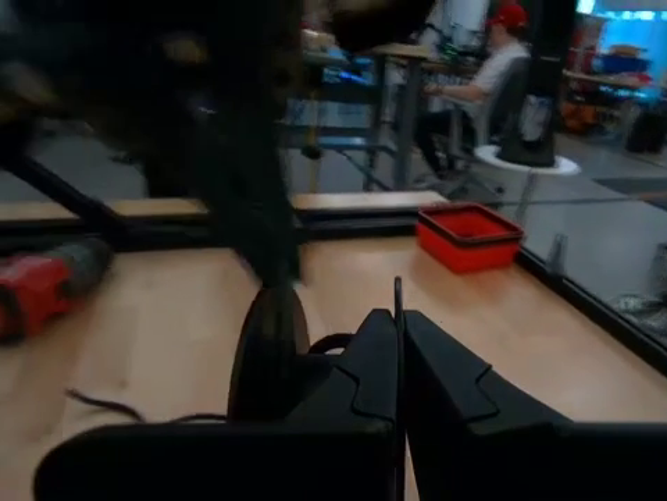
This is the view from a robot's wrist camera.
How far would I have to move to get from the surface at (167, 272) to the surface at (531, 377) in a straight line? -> About 0.40 metres.
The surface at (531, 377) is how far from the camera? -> About 0.40 metres.
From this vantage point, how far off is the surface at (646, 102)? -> About 4.71 metres.
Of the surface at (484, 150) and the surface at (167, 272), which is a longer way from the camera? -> The surface at (484, 150).
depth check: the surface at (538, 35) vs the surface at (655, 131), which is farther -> The surface at (655, 131).
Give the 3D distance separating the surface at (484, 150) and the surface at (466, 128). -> About 1.14 metres.
